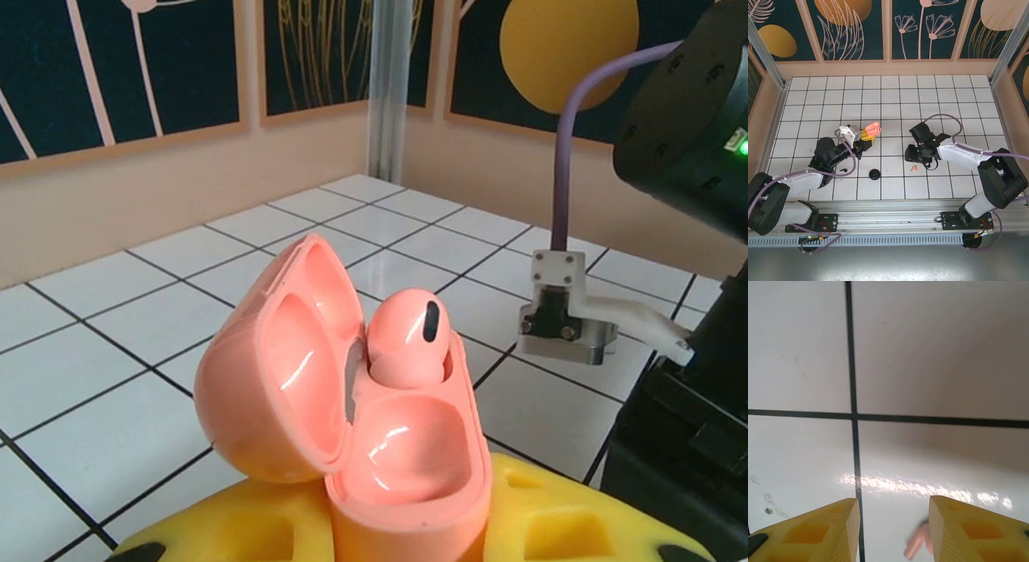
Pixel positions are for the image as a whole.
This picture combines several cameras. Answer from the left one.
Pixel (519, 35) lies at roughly 71.9 cm from the camera.
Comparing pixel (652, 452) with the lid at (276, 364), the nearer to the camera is the lid at (276, 364).
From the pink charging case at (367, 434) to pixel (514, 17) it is 75.8 cm.
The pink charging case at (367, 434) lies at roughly 7.8 cm from the camera.
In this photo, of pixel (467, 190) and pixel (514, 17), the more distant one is pixel (467, 190).
